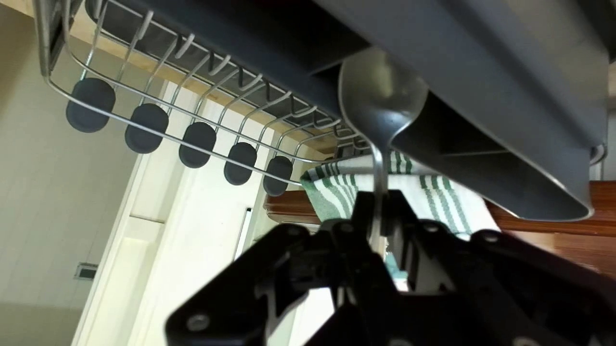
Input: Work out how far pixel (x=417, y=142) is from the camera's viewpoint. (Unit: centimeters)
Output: Pixel (x=417, y=142) sits about 18.4 centimeters away.
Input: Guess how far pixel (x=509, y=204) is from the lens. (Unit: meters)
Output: I'd say 0.237 meters.
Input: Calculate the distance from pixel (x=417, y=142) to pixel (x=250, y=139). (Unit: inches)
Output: My estimate is 12.2 inches.
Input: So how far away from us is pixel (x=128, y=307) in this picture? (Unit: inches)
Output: Depth: 66.0 inches.
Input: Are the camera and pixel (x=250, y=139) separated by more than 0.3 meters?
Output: yep
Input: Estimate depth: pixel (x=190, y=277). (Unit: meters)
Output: Looks like 1.823 meters.
